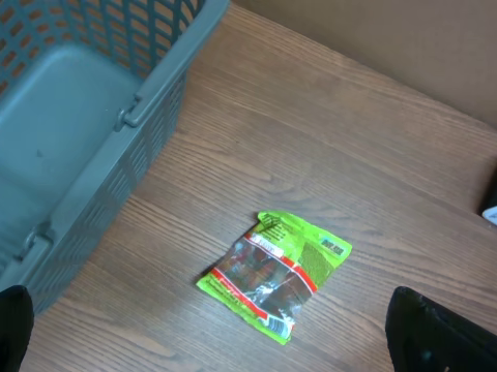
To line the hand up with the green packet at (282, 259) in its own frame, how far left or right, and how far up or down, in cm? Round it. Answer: 10 cm to the right, 21 cm down
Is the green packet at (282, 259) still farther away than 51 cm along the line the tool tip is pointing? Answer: Nope
